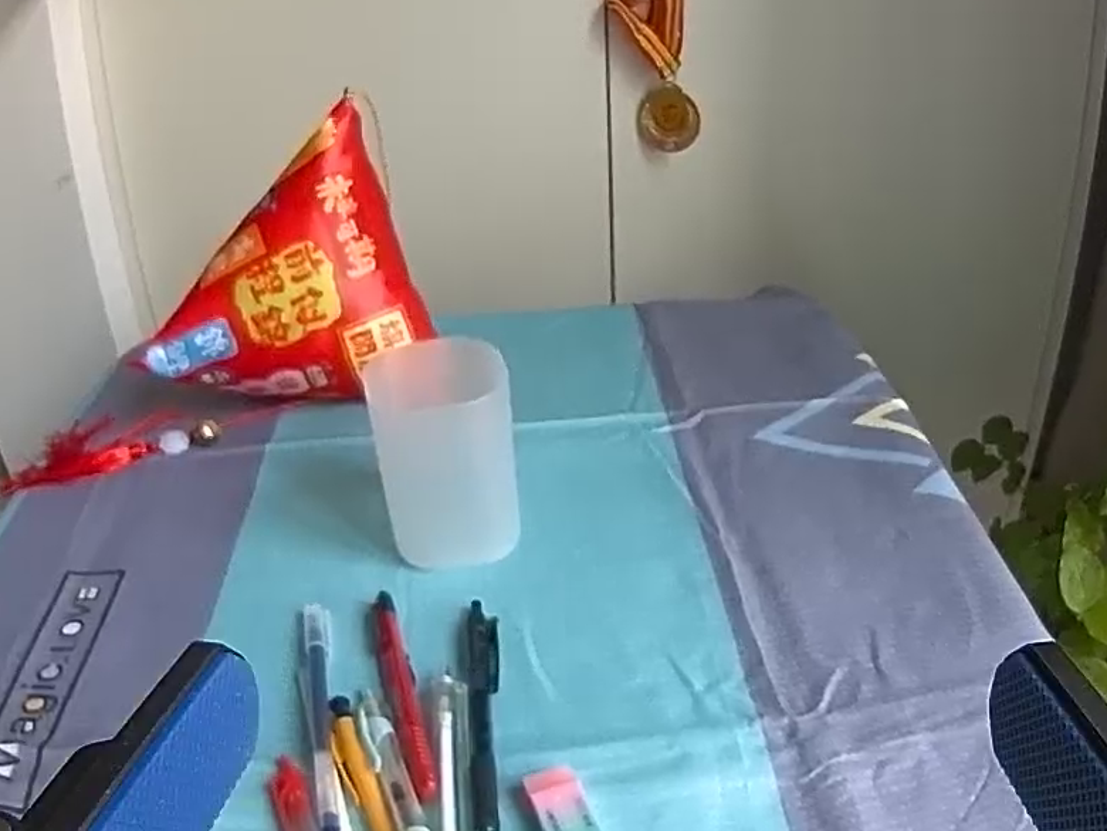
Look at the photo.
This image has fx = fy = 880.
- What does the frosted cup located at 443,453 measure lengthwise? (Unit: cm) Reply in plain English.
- Tip to tip, the frosted cup located at 443,453 measures about 11.7 centimetres.
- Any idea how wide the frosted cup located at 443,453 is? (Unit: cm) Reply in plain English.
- The frosted cup located at 443,453 has a width of 6.6 centimetres.
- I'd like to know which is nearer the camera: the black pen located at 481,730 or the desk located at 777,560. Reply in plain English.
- Weighing the black pen located at 481,730 against the desk located at 777,560 for camera distance, the nearer is the black pen.
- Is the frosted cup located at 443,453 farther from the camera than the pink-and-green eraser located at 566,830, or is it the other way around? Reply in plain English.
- Of the frosted cup located at 443,453 and the pink-and-green eraser located at 566,830, the camera is farther from the frosted cup.
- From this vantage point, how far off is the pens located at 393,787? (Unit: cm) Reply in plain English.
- Along the camera's viewing axis, the pens located at 393,787 is 30.1 centimetres out.
